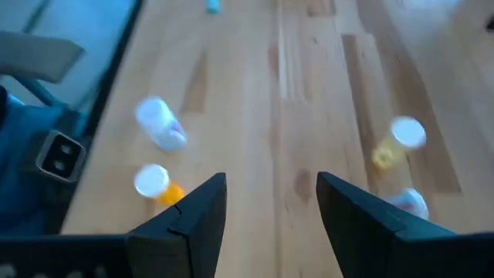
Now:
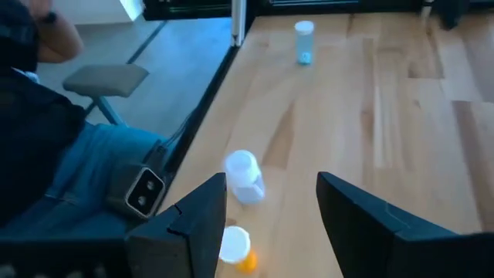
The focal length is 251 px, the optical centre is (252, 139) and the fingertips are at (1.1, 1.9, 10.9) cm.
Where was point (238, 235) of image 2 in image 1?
[156, 173]
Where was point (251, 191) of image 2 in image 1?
[172, 138]
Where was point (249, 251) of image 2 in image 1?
[168, 186]
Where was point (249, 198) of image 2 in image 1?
[172, 145]
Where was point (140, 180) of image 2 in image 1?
[53, 145]
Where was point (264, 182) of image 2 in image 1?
[184, 129]
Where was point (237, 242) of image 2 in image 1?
[154, 178]
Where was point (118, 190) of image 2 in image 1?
[26, 157]
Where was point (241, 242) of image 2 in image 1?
[158, 178]
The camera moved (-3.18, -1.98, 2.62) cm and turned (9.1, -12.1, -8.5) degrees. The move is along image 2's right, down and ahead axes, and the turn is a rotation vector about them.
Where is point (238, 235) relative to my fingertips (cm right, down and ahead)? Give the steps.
Same point in image 1: (156, 173)
Lens distortion: small
Without the rotation = (156, 173) rotated by (-9.1, 12.1, 8.5) degrees = (204, 201)
Shift in x = 204 - 238 = -34 px
Pixels from centre = 204 - 252 = -48 px
Depth = (focal length * move right - pixels from centre * move ahead) / shift = (251 * (-3.18) - (-48) * 2.62) / (-34) = (-798.18 - (-125.76)) / (-34) = -672.42 / (-34) = 19.8 cm
Right of the camera = (x - centre x) * depth / focal length = (238 - 252) * 19.8 / 251 = -1.1 cm
Down from the camera = (y - centre y) * depth / focal length = (235 - 139) * 19.8 / 251 = 7.6 cm
Offset = (right, down, depth) - fingertips = (-1.1, 7.6, 19.8) - (1.1, 1.9, 10.9) = (-2.2, 5.7, 8.9) cm
Would the fingertips close on that exact spot? no
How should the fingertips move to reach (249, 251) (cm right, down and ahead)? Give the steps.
Same point in image 1: (168, 186)
Lens distortion: small
Without the rotation = (168, 186) rotated by (-9.1, 12.1, 8.5) degrees = (213, 216)
Shift in x = 213 - 249 = -36 px
Pixels from centre = 213 - 252 = -39 px
Depth = (focal length * move right - pixels from centre * move ahead) / shift = (251 * (-3.18) - (-39) * 2.62) / (-36) = (-798.18 - (-102.18)) / (-36) = -696 / (-36) = 19.3 cm
Right of the camera = (x - centre x) * depth / focal length = (249 - 252) * 19.3 / 251 = -0.2 cm
Down from the camera = (y - centre y) * depth / focal length = (251 - 139) * 19.3 / 251 = 8.6 cm
Offset = (right, down, depth) - fingertips = (-0.2, 8.6, 19.3) - (1.1, 1.9, 10.9) = (-1.3, 6.7, 8.4) cm
Would the fingertips close on that exact spot? no
